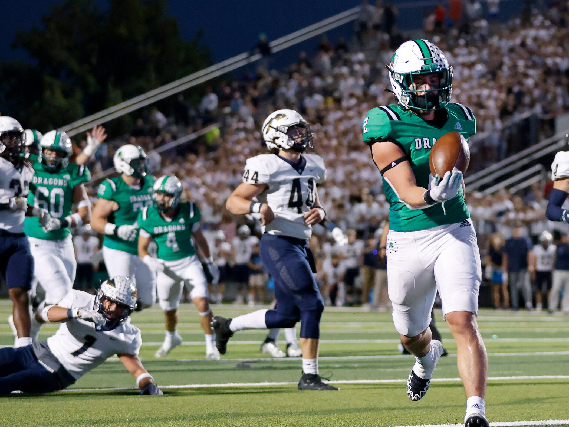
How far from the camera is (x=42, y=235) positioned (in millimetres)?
17561

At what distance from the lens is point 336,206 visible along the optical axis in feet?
136

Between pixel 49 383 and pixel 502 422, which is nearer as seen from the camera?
pixel 502 422

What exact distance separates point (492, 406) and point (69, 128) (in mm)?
34117

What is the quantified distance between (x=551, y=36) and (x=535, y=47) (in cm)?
77

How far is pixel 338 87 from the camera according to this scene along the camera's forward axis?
5349 cm

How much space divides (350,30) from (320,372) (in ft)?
141

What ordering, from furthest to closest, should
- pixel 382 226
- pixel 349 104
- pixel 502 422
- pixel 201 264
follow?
pixel 349 104 > pixel 382 226 > pixel 201 264 > pixel 502 422

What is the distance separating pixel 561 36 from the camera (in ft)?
161

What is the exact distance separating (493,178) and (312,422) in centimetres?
3172

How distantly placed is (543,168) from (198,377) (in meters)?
26.8

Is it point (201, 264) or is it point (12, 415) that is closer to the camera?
point (12, 415)

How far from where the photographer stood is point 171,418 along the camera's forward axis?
36.0 feet

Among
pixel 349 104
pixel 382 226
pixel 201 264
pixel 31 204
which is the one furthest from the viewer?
pixel 349 104

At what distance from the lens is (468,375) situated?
339 inches

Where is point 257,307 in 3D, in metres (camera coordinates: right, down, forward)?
(-0.52, 1.83, 37.80)

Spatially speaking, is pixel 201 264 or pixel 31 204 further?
pixel 201 264

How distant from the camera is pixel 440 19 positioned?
55.7 meters

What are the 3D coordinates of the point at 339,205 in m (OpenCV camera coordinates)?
(1.16, -0.17, 40.88)

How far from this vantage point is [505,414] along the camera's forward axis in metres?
11.6

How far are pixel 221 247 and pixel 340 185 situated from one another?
3.01m

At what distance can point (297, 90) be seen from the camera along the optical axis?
55084 millimetres

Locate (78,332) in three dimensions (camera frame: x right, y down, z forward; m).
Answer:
(-1.35, 0.78, 12.74)
